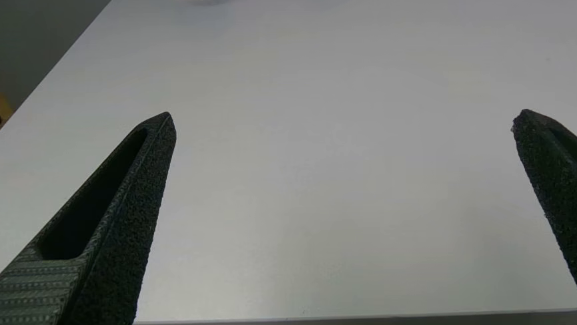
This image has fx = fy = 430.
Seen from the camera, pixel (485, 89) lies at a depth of 32.7 centimetres.
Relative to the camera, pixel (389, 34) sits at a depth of 40.5 centimetres.
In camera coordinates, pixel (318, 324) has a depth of 22.1 centimetres.
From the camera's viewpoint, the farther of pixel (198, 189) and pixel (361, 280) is pixel (198, 189).
